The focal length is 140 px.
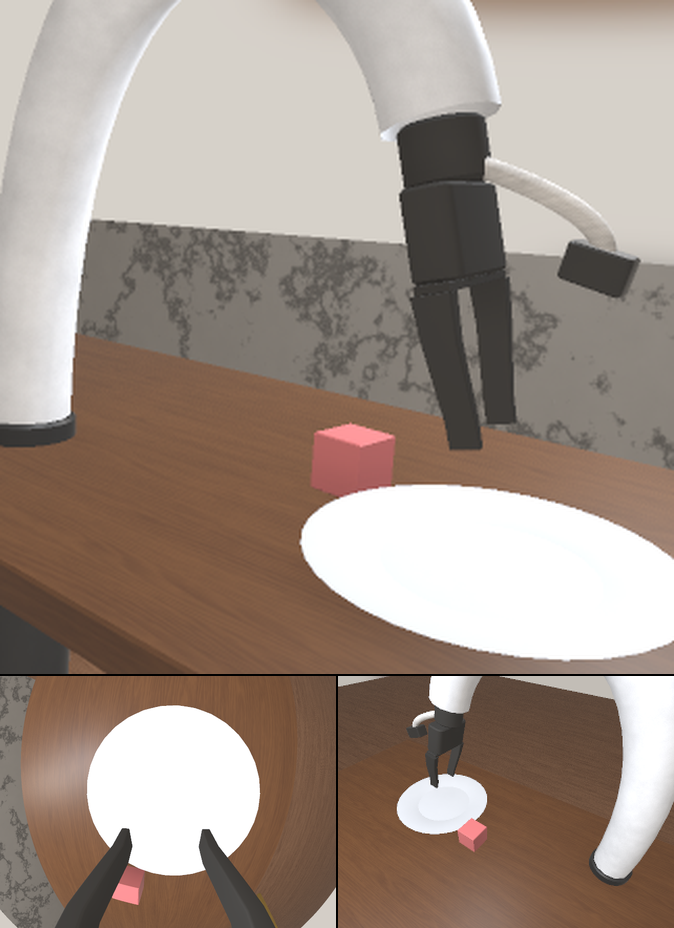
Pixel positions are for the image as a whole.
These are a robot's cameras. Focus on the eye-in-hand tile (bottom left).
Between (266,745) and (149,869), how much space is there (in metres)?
0.268

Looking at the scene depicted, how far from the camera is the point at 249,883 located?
0.230m

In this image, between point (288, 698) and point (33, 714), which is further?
point (33, 714)

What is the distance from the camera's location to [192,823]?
0.656 ft

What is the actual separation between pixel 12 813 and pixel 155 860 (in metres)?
0.557

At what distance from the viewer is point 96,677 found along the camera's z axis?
0.154m

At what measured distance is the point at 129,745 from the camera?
17.3 cm

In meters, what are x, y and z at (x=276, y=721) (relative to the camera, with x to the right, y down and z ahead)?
(0.172, -0.128, 0.154)

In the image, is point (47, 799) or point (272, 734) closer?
point (272, 734)

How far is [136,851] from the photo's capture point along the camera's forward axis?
21.0 centimetres

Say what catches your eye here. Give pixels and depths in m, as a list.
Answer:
- block (130, 885): 0.188 m
- plate (173, 787): 0.189 m

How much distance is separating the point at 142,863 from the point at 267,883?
5.565ft

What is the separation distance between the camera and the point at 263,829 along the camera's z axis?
199 millimetres

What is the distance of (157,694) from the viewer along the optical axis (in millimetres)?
161

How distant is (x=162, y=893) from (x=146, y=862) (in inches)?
3.81

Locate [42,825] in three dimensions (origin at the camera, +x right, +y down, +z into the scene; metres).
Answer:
(-0.287, 0.055, 0.233)

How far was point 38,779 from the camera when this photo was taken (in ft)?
0.676
